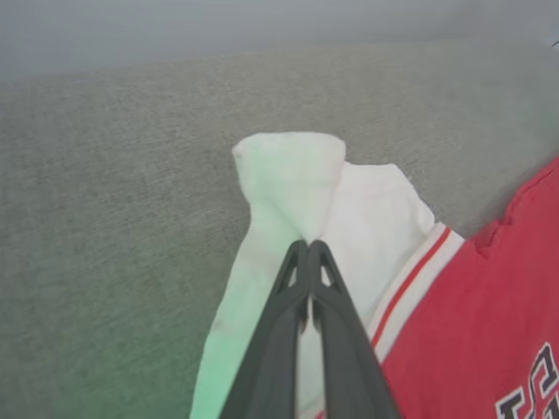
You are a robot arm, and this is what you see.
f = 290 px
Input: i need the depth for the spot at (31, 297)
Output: From the lens, the spot at (31, 297) is about 12.4 cm away.
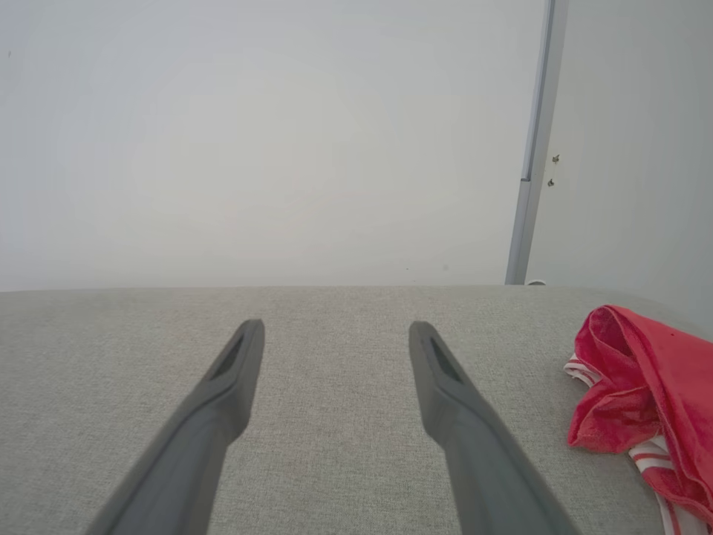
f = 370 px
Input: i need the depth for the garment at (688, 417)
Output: From the lens, the garment at (688, 417) is about 20.7 cm away.
